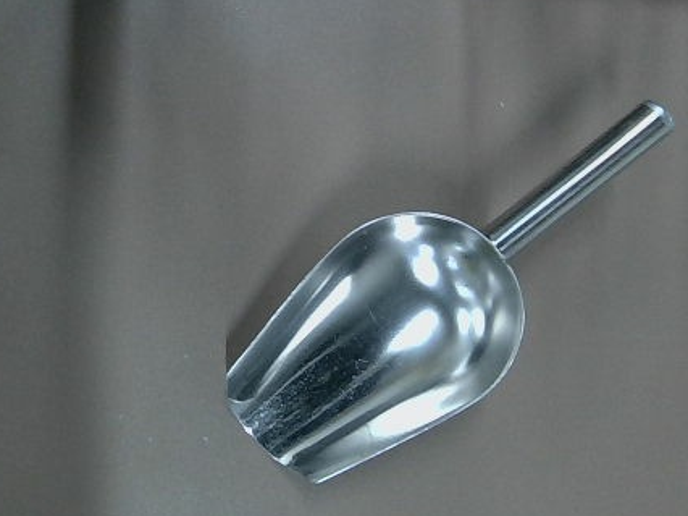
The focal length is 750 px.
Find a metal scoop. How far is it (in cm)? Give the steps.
Position in the image: (383, 340)
Endpoints: (423, 212), (508, 370)
Size in the image = √((508 - 423)² + (370 - 212)²) = 179 px
Actual size ≈ 8.2 cm
Distance = focal length × actual size / size in the image = 750 × 8.2 / 179 = 34.4 cm
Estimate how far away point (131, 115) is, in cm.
35.8
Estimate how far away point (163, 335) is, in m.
0.365
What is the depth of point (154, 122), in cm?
35.9
